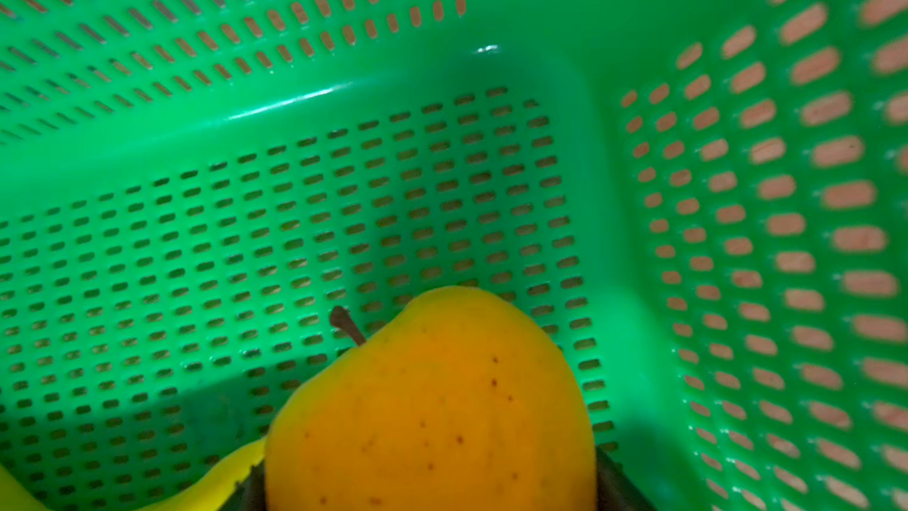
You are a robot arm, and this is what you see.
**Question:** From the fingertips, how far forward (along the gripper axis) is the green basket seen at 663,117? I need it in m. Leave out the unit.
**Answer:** 0.052

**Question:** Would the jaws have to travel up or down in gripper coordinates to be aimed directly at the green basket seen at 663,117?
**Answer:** up

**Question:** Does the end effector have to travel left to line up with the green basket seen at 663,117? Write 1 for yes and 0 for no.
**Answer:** 0

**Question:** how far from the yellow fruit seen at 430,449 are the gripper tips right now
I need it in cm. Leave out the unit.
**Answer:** 2.9

